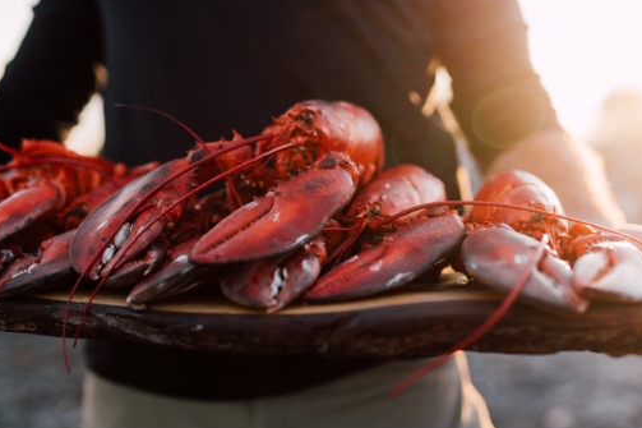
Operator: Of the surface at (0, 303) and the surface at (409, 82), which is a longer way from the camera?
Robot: surface at (409, 82)
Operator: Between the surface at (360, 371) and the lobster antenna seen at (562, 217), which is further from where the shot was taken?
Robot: surface at (360, 371)
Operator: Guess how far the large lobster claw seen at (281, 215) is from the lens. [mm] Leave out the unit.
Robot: 495
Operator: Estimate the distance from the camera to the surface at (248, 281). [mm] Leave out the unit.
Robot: 500
